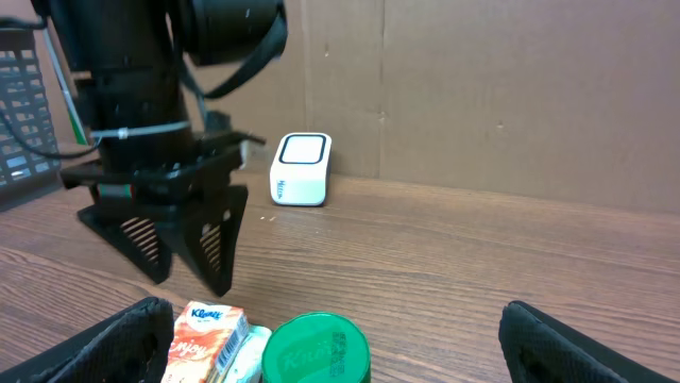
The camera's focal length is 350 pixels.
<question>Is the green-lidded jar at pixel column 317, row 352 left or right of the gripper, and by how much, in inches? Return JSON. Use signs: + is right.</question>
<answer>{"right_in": -0.5}</answer>
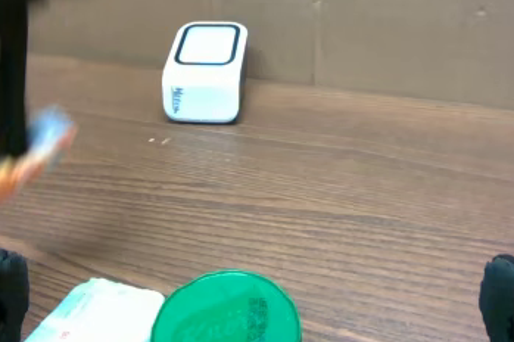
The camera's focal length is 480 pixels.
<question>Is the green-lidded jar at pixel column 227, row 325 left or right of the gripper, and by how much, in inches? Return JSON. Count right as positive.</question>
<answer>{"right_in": -0.5}</answer>
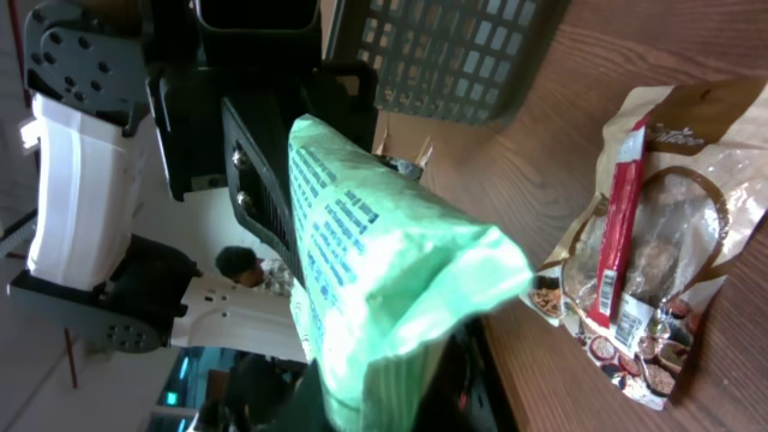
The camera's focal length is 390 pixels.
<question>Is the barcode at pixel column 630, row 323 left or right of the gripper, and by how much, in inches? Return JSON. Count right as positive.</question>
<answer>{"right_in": 6.8}</answer>
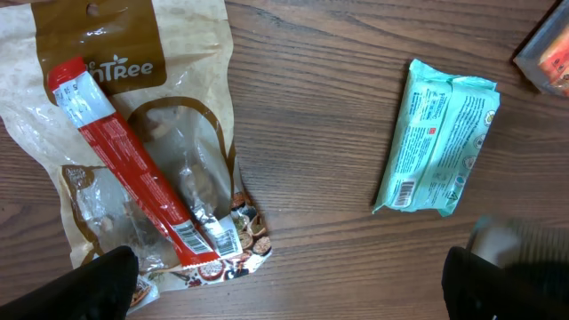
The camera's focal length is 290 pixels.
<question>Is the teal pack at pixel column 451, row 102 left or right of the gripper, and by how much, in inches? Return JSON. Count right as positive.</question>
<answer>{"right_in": 4.9}</answer>
